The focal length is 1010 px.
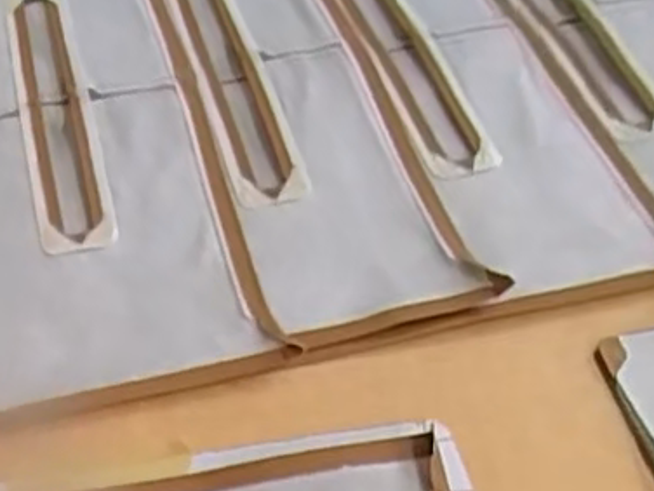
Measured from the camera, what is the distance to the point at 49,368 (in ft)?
1.206

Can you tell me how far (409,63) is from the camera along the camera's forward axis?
1.644ft

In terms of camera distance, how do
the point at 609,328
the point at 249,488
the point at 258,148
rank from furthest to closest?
the point at 258,148
the point at 609,328
the point at 249,488

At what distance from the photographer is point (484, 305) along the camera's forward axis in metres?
0.398

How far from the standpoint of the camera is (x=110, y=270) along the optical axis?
40.0 centimetres

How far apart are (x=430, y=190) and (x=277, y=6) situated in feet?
0.454

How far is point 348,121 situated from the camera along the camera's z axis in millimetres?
462

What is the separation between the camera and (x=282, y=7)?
0.509 metres

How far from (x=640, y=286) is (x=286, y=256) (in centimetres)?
13.7

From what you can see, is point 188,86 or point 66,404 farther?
point 188,86

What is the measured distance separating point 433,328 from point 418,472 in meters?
0.066

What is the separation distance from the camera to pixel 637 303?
1.336ft

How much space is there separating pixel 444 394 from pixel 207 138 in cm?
16.1

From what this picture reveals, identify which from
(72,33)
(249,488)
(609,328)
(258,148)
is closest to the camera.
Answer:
(249,488)

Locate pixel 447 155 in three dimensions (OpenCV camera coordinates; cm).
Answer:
(5.2, -3.9, 45.8)

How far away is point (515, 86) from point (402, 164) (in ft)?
0.264

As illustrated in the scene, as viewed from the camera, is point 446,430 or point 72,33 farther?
point 72,33

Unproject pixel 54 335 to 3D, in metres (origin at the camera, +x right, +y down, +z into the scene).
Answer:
(-0.104, 0.034, 0.377)

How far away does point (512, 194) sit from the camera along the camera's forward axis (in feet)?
1.446

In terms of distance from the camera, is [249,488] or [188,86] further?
[188,86]

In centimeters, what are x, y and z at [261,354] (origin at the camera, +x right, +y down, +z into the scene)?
(-2.5, 4.0, 37.5)

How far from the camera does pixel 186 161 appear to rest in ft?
1.443

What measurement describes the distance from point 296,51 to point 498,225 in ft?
0.454
